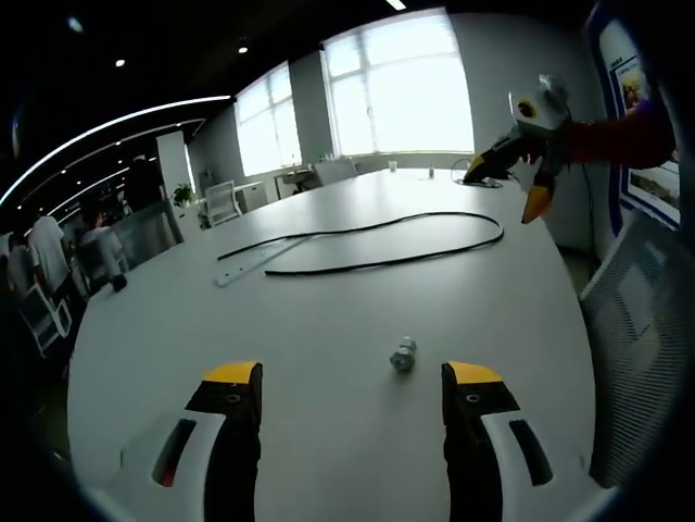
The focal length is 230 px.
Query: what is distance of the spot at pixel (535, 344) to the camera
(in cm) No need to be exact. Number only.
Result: 18
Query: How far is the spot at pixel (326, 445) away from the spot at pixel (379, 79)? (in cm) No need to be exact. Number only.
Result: 304
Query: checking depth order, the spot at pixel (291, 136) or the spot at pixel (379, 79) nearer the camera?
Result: spot at pixel (379, 79)
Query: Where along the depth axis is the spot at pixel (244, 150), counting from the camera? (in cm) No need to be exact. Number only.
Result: 427
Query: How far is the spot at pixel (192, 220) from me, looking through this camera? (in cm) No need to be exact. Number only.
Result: 276
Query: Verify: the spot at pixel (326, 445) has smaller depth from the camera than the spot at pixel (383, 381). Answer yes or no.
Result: Yes.
